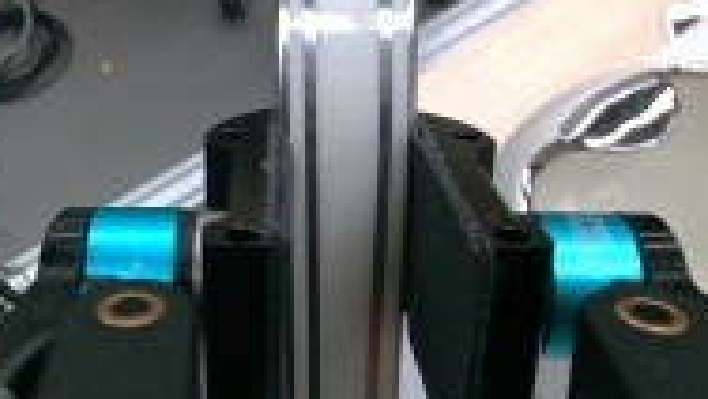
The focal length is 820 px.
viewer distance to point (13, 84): 136.9 cm
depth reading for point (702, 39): 44.3 cm
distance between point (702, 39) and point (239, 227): 41.9 cm
